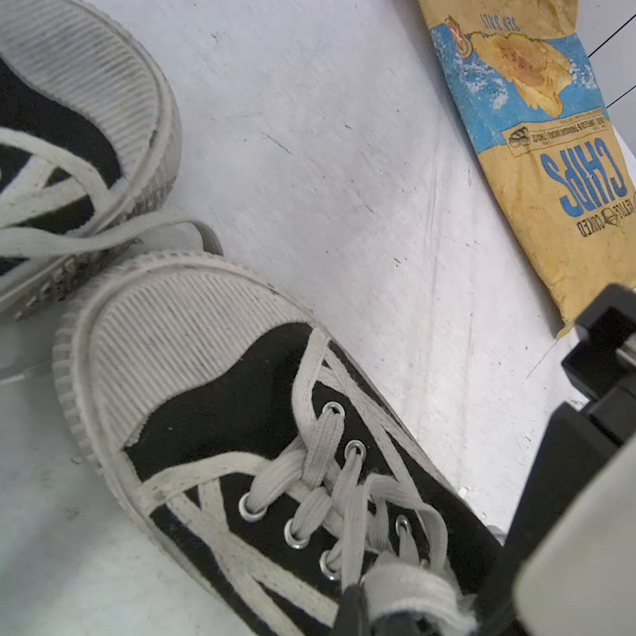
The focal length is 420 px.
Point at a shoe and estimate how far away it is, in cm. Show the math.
Position in the image: (251, 451)
Edge pixels: (197, 580), (386, 404)
Size in pixels = √((386 − 197)² + (580 − 404)²) = 258 px
Actual size ≈ 8.3 cm
Depth = focal length × actual size ÷ size in pixels = 420 × 8.3 ÷ 258 = 13.5 cm
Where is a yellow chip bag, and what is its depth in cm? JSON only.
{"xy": [511, 53], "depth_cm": 33.2}
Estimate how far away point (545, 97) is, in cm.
34.5
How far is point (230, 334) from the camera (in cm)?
14.2
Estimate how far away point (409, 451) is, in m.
0.16
